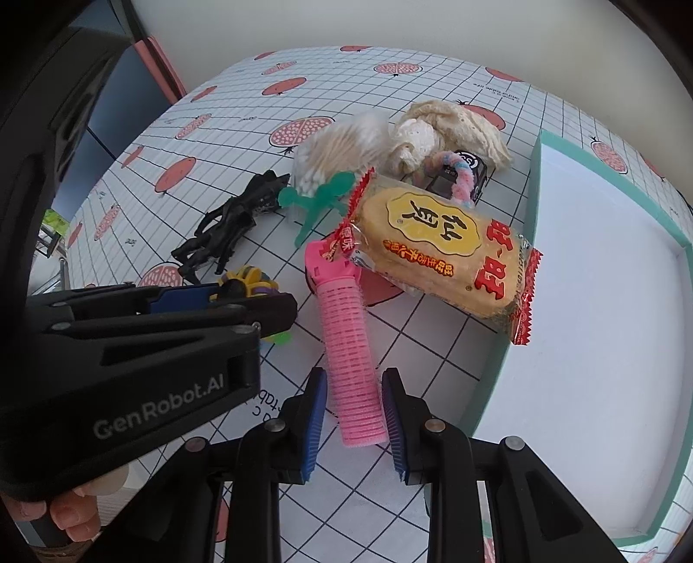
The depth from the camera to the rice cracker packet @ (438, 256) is 9.9 cm.
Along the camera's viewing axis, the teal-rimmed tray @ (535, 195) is 13.4 cm out.
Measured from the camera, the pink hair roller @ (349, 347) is 12.2 cm away.
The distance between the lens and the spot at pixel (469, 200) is 13.5 cm.
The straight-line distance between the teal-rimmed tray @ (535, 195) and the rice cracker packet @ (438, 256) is 10.8 cm.
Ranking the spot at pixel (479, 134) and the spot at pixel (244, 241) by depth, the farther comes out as the spot at pixel (244, 241).
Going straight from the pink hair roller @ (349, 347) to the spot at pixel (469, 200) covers 10.6 cm.
